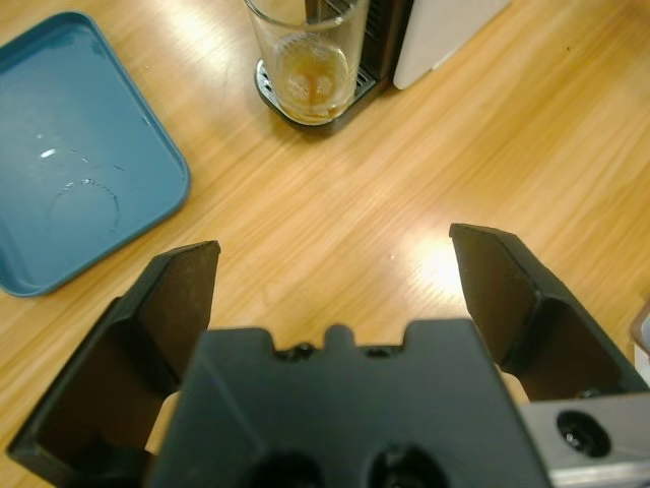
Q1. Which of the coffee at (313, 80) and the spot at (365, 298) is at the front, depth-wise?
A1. Looks like the coffee at (313, 80).

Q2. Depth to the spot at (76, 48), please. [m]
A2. 0.270 metres.

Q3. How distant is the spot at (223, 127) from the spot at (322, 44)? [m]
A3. About 0.128 metres, straight-line.

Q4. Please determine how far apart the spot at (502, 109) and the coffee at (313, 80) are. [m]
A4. ~0.183 metres

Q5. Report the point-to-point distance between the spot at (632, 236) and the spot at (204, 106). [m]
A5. 0.385 metres

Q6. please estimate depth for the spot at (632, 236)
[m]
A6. It's about 0.251 metres away.

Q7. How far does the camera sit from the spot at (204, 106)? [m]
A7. 0.265 metres or so.

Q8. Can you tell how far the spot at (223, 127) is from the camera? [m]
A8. About 0.261 metres.

